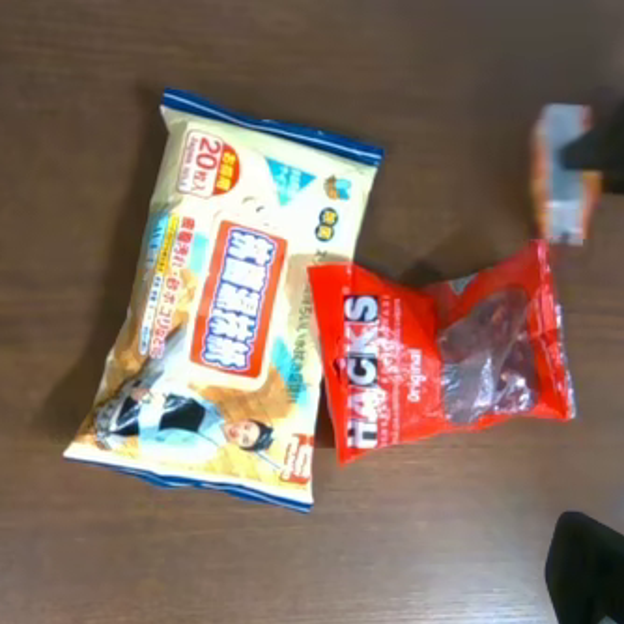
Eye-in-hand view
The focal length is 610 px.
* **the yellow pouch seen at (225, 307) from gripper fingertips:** 24.6 cm
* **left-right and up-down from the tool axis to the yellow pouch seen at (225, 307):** 1.7 cm left, 6.0 cm down
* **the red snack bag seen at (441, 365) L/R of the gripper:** right
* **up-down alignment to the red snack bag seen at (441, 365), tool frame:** 9.2 cm down
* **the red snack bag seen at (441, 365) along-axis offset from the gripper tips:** 23.1 cm
